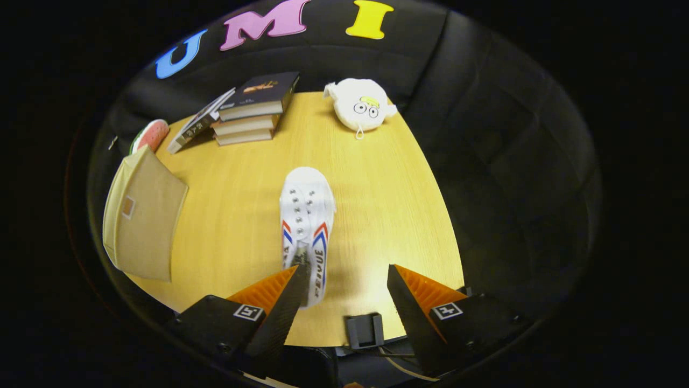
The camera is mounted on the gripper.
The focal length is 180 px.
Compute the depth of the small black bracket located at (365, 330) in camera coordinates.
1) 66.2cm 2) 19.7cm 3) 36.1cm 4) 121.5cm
2

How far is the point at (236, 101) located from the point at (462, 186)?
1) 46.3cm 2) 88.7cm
2

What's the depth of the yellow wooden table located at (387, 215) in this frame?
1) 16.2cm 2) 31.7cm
2

